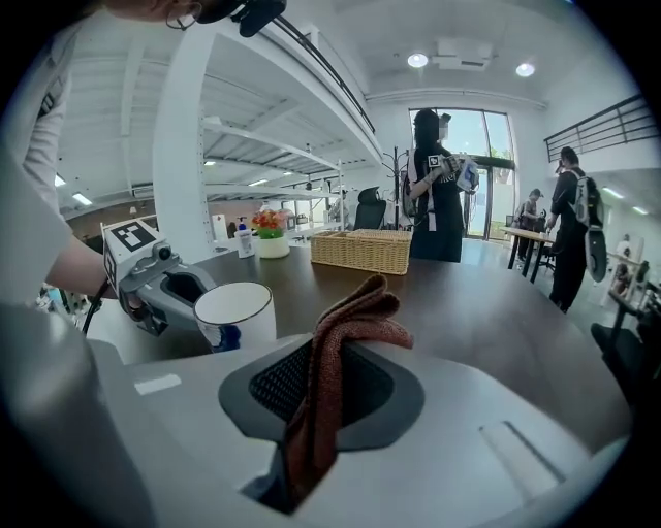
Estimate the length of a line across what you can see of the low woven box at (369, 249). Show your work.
Actual size ≈ 28.8 cm
Opposite edges: (312, 245), (408, 253)
Size in the image = sqrt((408 - 312)^2 + (253 - 245)^2) = 96 px
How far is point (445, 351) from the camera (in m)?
0.16
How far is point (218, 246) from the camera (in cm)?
90.3
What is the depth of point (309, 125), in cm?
244.7
